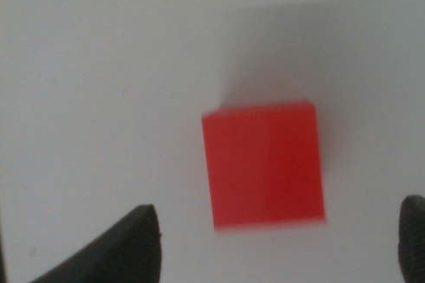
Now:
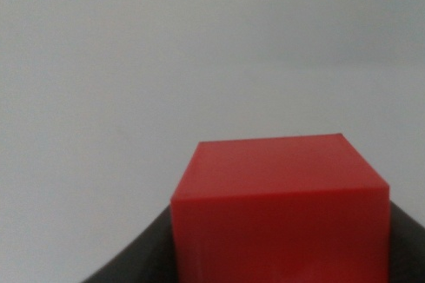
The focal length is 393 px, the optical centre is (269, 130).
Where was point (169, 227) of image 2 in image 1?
on the gripper
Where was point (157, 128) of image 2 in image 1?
out of view
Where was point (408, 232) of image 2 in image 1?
on the gripper
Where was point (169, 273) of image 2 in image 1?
on the gripper
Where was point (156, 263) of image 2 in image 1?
on the gripper
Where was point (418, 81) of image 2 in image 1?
out of view
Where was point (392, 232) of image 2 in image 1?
on the gripper
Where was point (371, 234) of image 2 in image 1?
on the gripper
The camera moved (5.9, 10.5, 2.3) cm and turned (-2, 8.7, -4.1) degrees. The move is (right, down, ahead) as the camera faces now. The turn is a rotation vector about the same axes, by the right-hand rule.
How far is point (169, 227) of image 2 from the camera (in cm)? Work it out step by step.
In image 1: it moves with the camera, so can't triangulate
Depth: about 10.0 cm
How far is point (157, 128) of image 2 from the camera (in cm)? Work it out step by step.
In image 1: out of view, so can't triangulate
Depth: about 20.9 cm
